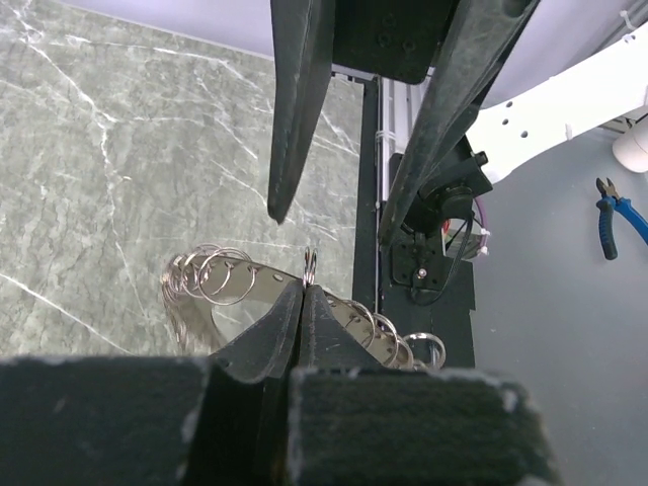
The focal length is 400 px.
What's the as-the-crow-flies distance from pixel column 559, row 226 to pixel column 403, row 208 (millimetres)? 573
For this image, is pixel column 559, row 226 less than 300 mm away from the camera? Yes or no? No.
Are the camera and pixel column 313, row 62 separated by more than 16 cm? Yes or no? No.
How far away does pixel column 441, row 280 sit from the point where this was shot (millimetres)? 487
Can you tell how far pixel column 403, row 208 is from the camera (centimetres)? 12.5
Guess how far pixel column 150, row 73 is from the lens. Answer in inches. 21.0
